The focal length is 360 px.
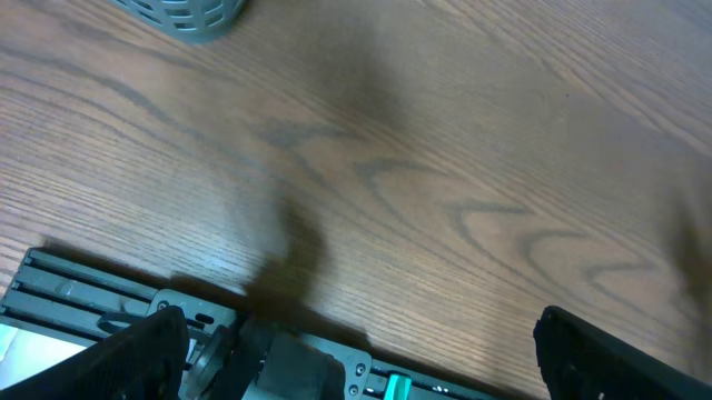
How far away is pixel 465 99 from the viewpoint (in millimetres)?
417

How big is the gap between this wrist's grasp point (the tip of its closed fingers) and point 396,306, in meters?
0.29

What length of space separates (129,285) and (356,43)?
1.051ft

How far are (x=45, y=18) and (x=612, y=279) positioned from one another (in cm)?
66.0

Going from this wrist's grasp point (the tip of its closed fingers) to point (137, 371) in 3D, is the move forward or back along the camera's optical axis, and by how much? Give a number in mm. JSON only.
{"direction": "back", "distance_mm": 19}

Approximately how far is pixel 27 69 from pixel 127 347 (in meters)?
0.37

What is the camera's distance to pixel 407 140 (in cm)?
39.4

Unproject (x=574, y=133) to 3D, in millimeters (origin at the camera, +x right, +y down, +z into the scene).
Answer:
(270, -84, 449)

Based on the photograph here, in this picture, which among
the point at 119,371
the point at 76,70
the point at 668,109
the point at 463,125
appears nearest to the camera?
the point at 119,371

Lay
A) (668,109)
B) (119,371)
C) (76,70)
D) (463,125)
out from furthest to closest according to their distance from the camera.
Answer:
(668,109) → (463,125) → (76,70) → (119,371)

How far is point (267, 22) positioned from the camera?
0.37m

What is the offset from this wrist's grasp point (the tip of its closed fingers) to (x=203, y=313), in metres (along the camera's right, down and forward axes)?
(-0.130, 0.062, 0.208)

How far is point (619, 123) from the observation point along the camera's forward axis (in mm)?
468

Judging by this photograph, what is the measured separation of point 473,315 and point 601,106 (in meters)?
0.32

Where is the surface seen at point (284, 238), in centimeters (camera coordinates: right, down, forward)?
(-7.3, 3.7, 35.3)

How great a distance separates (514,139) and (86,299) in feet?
1.50

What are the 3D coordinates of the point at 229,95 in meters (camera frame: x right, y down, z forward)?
(-0.126, -0.104, 0.353)

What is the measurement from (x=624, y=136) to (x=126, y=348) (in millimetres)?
570

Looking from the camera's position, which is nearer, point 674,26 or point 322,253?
point 322,253

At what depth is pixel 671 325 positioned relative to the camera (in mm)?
456

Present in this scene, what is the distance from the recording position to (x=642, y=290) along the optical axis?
1.477ft

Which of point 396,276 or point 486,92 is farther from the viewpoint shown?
point 486,92

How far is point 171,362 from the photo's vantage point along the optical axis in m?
0.09

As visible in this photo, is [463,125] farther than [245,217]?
Yes

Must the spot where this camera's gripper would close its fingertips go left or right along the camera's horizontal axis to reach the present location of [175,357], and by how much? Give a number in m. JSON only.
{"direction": "left", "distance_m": 0.045}

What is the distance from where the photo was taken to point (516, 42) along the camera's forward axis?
0.44 m

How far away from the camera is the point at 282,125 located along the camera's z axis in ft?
1.19
